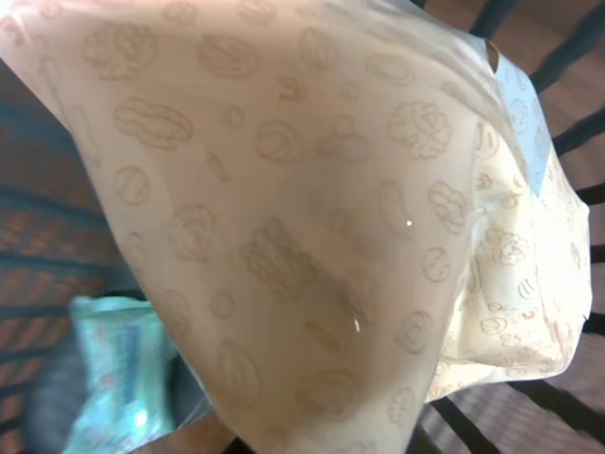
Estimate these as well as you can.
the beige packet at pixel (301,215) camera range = 0.070 meters.
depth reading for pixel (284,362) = 0.067 meters.
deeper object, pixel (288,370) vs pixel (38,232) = Pixel (38,232).
